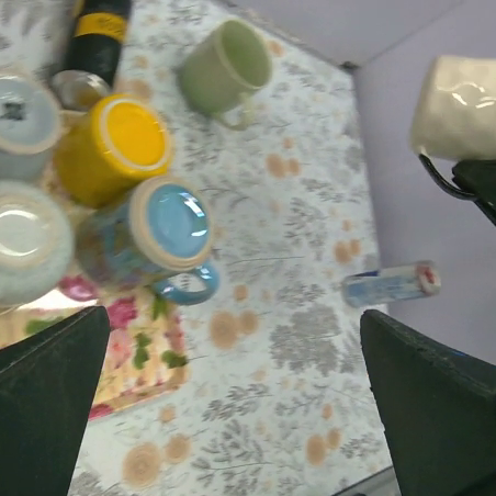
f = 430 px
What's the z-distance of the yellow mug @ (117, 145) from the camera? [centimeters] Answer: 37.1 centimeters
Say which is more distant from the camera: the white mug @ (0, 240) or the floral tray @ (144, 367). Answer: the floral tray
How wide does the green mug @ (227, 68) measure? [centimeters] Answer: 9.4 centimeters
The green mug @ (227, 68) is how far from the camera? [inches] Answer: 19.1 inches
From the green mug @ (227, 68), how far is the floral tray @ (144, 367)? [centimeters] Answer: 34.1 centimeters
